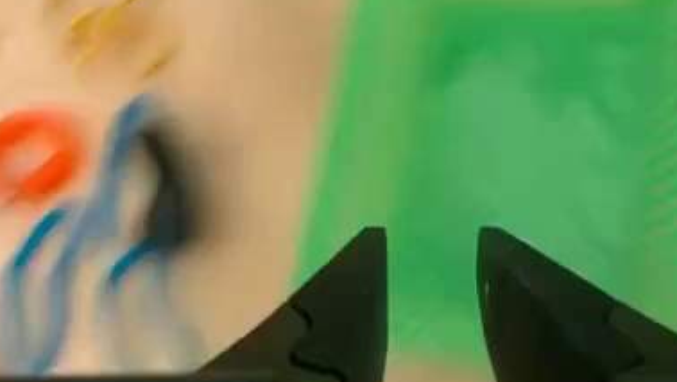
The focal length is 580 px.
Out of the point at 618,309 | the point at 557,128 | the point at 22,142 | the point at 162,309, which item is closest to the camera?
the point at 618,309

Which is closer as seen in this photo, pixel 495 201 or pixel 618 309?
pixel 618 309

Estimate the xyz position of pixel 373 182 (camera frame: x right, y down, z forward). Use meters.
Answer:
(0.014, -0.004, 0.225)

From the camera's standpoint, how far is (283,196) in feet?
0.82

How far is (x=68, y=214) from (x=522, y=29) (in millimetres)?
219

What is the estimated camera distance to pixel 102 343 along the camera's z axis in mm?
261

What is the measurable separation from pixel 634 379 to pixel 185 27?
0.27 meters

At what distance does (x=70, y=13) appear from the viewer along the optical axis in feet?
1.01

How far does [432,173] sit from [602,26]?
90 mm

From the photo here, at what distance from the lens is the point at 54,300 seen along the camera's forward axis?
27.3 centimetres

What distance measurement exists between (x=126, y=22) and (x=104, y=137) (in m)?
0.06

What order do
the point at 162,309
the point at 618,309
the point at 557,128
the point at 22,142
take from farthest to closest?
1. the point at 22,142
2. the point at 162,309
3. the point at 557,128
4. the point at 618,309

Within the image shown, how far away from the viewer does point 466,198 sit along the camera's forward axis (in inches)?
8.86

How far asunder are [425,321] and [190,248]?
10.6cm

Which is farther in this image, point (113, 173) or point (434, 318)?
point (113, 173)

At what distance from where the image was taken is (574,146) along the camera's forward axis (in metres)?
0.22

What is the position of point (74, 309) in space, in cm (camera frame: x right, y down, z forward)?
(-11.5, 5.2, 26.9)

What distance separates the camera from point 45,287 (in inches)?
10.85

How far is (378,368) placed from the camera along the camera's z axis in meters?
0.08

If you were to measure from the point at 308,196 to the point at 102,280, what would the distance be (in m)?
0.10

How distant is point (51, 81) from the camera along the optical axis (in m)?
0.30

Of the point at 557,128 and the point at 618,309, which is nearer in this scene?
the point at 618,309

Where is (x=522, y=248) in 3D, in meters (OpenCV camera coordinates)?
(0.030, 0.009, 0.094)
